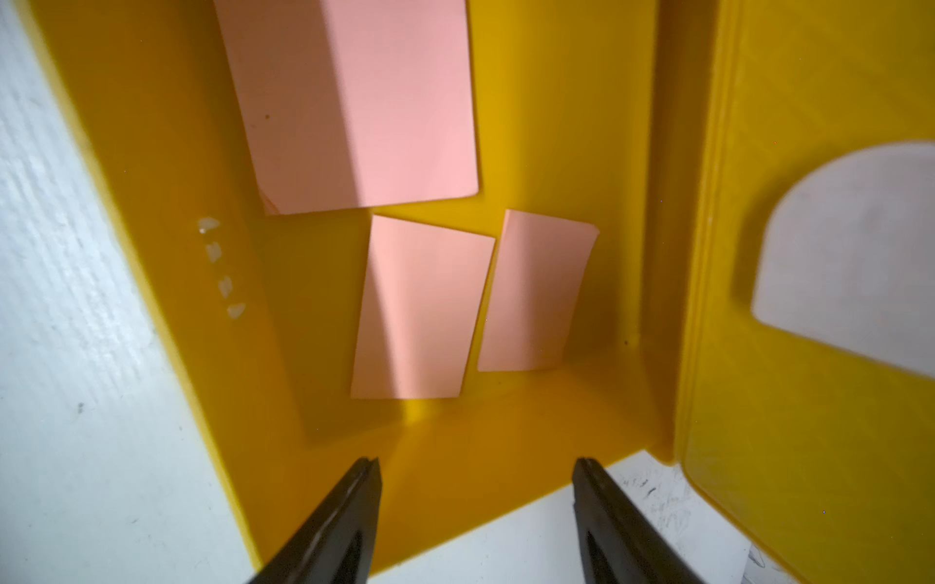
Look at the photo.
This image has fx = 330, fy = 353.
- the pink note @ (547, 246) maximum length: 78 millimeters
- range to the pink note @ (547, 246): 167 millimeters
